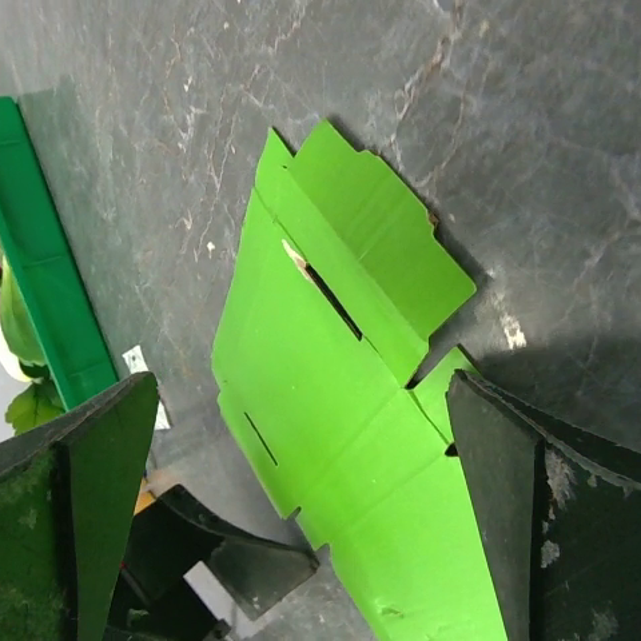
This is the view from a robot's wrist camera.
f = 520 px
### Along the tool's pointing axis, how far past the tip is the white paper slip @ (134,359)? Use centimeters. Leave out the unit.
19.8

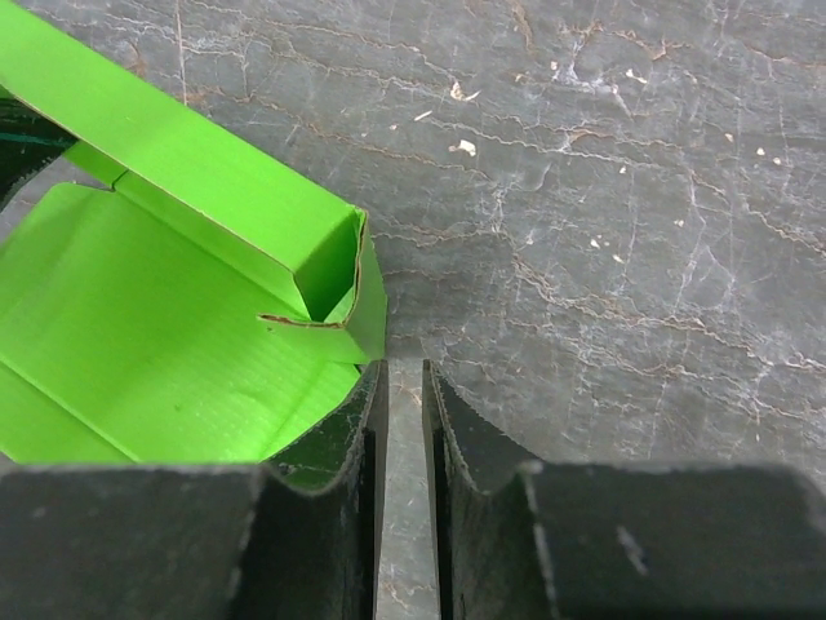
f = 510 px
### Along the tool's pointing axis, how far past the tip is the lime-green thin card paper box @ (194,306)? Use centimeters. Leave out the unit.
4.8

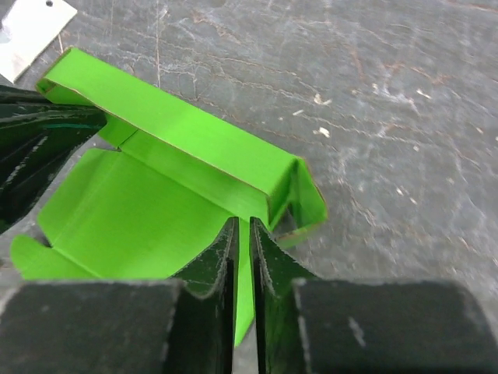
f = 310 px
### Along the tool's pointing axis, how far past the tip is the white paper slip @ (33,22)? Use centimeters. Leave out the unit.
18.3

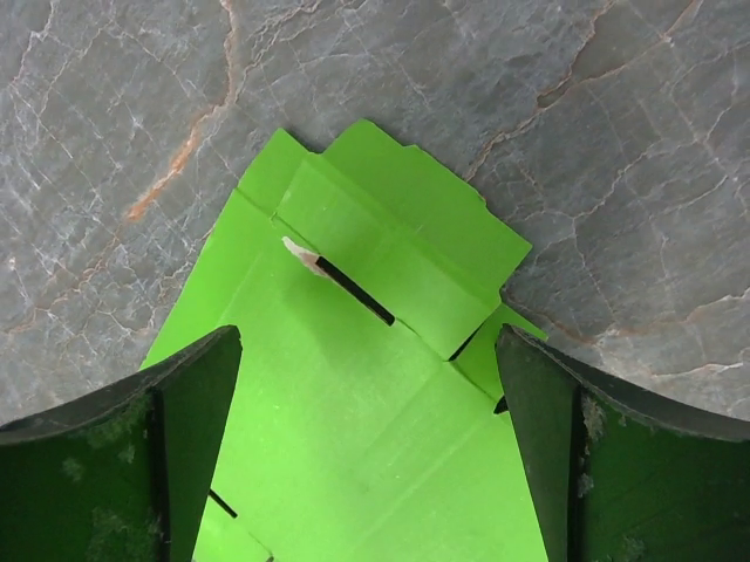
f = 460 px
### Along the tool's pointing axis, how far past the tip is the lime-green thin card paper box @ (358,264)? Use centimeters. Leave out the unit.
2.5

